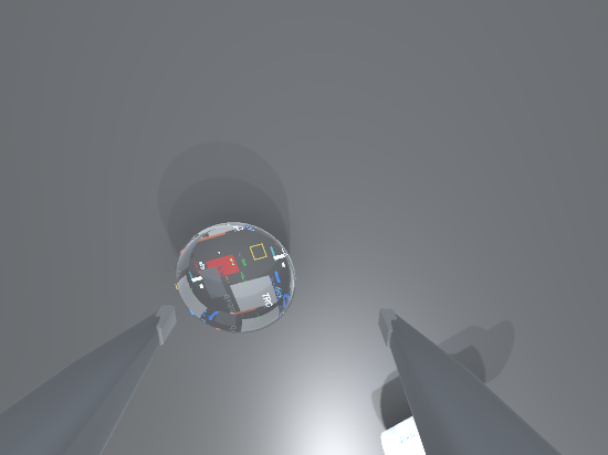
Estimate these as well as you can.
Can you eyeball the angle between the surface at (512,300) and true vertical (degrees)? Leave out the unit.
90
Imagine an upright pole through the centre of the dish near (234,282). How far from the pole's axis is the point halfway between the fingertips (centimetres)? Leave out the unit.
4.9
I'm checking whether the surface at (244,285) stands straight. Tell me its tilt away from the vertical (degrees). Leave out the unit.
90
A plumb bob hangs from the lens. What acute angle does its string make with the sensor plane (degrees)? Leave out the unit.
71
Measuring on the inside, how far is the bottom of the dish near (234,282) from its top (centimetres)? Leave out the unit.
1.6
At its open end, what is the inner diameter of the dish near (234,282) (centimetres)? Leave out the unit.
8.5
